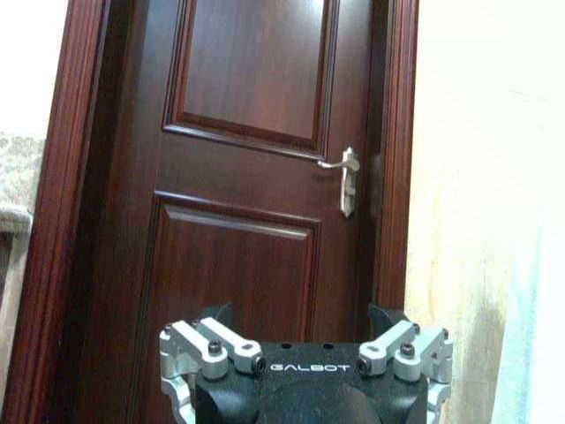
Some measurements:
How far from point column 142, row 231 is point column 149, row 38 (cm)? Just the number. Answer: 39.6
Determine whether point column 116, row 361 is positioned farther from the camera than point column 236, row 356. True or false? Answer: True.
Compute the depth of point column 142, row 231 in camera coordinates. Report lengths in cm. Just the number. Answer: 72.8
